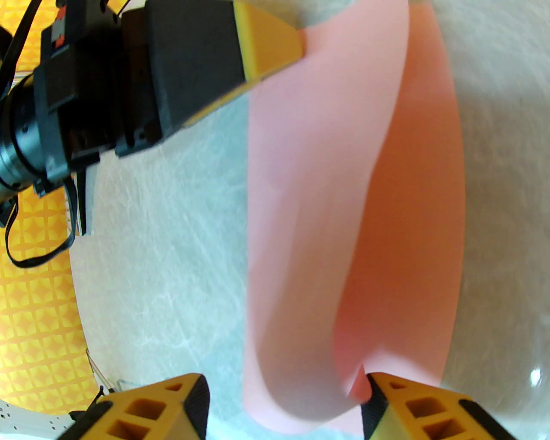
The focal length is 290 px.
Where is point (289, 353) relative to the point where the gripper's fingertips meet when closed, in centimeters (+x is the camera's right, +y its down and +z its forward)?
(0.2, 0.9, 4.5)

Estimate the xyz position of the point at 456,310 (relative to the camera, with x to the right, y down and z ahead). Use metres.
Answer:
(0.062, 0.026, 0.085)

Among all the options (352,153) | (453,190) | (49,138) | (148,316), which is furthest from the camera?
(148,316)

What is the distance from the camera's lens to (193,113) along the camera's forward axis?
0.091 metres

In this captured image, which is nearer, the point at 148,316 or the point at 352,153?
the point at 352,153

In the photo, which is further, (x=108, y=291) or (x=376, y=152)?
(x=108, y=291)

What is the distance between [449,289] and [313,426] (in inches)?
4.04

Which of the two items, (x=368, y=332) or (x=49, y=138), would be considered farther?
(x=368, y=332)

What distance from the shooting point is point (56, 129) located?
2.39 inches

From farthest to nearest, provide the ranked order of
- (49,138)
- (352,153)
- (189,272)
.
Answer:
(189,272) > (352,153) > (49,138)

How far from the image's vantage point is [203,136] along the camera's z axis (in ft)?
0.530

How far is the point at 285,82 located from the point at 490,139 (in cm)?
9.3

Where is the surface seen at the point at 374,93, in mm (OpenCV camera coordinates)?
(36, -55, 96)

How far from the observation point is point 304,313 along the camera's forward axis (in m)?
0.127

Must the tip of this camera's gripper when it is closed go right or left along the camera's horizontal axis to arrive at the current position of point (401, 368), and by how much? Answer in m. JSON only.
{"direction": "right", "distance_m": 0.046}

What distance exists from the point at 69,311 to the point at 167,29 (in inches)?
29.50

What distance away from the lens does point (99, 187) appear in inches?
12.20

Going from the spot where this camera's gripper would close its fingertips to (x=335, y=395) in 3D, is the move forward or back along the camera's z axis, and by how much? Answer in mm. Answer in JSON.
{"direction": "forward", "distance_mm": 29}

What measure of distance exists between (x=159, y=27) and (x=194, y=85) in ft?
0.096

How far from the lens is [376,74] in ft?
0.308

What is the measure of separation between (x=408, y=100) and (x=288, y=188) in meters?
0.064

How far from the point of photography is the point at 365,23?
9.2 cm

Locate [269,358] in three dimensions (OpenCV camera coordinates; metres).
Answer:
(-0.006, 0.064, 0.144)

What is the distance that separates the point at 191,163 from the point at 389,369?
0.519ft

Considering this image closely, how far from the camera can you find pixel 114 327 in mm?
326

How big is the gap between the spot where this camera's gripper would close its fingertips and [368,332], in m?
0.039

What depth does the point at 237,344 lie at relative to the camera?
6.25 inches
